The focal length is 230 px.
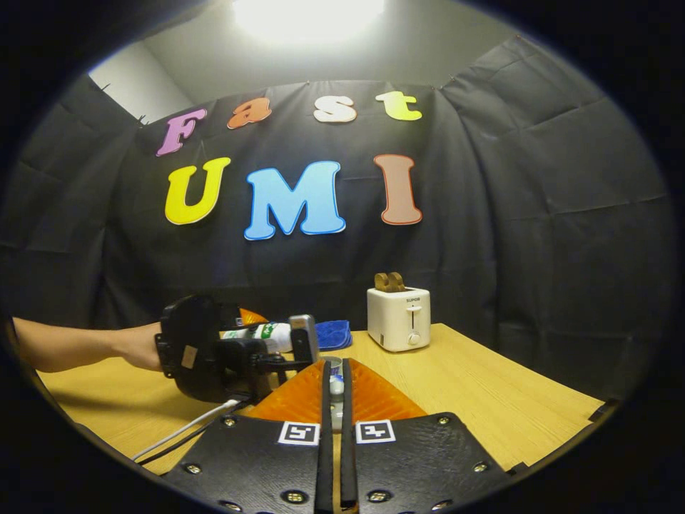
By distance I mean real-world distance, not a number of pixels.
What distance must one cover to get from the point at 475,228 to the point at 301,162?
0.714 meters

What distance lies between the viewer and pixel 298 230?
0.761 metres

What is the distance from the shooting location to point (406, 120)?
85.2 centimetres

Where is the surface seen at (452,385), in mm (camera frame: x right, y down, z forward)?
(188, 241, 290)

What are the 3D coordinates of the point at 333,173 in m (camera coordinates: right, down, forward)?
(-0.030, -0.356, 0.798)

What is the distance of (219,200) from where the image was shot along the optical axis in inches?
29.88

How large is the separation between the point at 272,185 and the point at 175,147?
2.261 feet

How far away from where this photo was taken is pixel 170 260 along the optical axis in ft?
2.301

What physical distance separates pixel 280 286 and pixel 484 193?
84.9 cm

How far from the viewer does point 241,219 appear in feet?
2.477

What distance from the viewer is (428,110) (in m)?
0.850

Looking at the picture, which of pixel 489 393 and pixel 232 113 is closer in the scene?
pixel 489 393

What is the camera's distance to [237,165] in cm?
79.5

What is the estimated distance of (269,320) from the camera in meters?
0.731

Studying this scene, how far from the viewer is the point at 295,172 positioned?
79.7 cm

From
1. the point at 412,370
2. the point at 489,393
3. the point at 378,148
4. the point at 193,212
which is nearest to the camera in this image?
the point at 489,393

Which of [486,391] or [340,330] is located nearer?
[486,391]

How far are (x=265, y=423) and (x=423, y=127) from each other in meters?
1.156

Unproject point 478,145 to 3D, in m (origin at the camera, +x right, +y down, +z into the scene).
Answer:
(0.584, -0.535, 0.728)

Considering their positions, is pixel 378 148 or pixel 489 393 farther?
pixel 378 148

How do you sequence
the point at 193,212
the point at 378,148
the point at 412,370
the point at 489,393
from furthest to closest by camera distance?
the point at 378,148
the point at 193,212
the point at 412,370
the point at 489,393

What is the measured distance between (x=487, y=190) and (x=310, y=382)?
922 mm

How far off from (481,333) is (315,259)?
669 millimetres
